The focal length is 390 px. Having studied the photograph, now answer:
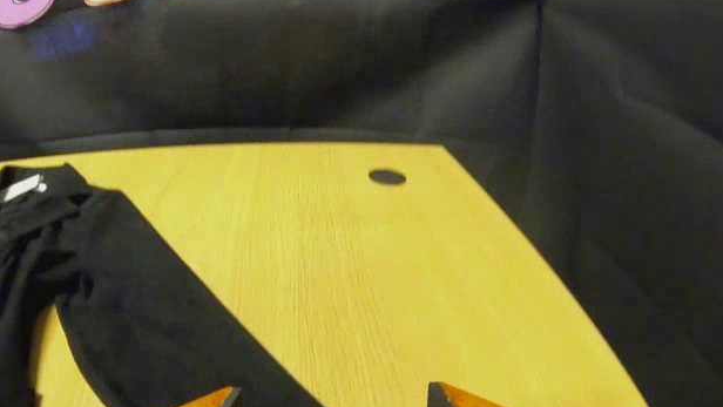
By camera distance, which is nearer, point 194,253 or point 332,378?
point 332,378

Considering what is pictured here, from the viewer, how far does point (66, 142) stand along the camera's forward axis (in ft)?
2.374

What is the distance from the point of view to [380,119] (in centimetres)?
85.3

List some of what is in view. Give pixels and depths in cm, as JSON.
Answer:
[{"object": "wooden table", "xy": [349, 270], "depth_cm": 34.0}]

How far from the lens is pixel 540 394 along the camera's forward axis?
0.736 ft

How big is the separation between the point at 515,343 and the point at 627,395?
11.7cm

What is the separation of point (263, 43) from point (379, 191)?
477 millimetres

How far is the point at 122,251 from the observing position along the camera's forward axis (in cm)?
32.9

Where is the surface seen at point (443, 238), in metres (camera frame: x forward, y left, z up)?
(0.403, -0.087, -0.040)

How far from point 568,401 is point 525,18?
88.6cm

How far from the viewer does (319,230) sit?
394 mm

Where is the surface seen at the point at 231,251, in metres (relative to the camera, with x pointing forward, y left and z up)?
(0.349, 0.122, -0.049)

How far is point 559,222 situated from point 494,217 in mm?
479

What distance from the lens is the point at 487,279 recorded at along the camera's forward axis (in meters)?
0.344

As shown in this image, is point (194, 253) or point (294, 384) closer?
point (294, 384)

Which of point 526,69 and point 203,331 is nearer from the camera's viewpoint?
point 203,331

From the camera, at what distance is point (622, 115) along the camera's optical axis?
0.614 m

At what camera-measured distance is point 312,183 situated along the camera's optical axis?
0.493 m
